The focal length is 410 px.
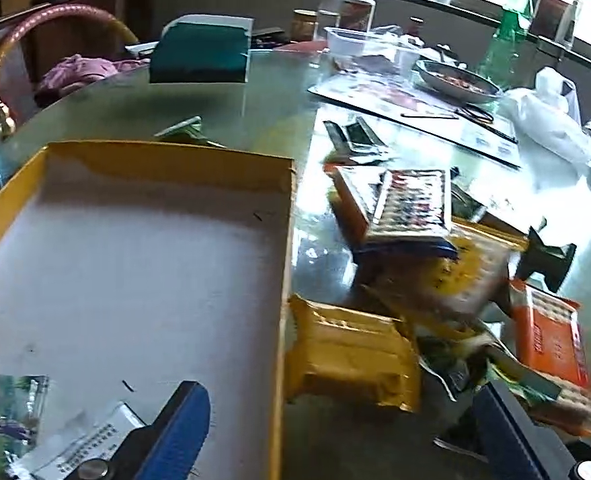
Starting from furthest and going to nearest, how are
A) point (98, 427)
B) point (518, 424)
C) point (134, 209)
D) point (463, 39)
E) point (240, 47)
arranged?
point (463, 39)
point (240, 47)
point (134, 209)
point (98, 427)
point (518, 424)

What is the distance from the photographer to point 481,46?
1390mm

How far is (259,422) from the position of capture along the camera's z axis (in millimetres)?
196

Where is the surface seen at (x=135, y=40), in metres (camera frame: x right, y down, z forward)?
(-0.650, -0.803, 1.430)

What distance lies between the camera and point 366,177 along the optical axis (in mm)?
359

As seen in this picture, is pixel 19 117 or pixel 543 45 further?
pixel 543 45

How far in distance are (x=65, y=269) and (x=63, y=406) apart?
10.4 cm

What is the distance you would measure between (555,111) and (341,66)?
0.364 metres

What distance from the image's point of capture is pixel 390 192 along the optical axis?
0.307 m

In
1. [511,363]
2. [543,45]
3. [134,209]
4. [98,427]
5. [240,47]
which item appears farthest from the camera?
[543,45]

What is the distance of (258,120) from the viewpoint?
492 millimetres

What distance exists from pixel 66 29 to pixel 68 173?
4.266ft

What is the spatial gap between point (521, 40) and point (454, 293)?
0.848 meters

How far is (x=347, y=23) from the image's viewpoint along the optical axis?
82.6 centimetres

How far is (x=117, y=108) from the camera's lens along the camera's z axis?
0.489m

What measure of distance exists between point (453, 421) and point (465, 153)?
1.215ft

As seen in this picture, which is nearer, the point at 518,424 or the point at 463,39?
the point at 518,424

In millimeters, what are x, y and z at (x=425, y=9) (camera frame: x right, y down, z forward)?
(482, -926, 1395)

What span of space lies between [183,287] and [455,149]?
39.7cm

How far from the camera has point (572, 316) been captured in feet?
0.846

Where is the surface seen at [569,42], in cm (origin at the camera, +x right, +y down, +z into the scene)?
(103.2, -81.2, 122.3)

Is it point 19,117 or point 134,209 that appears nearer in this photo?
point 134,209

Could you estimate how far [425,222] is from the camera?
0.872 ft
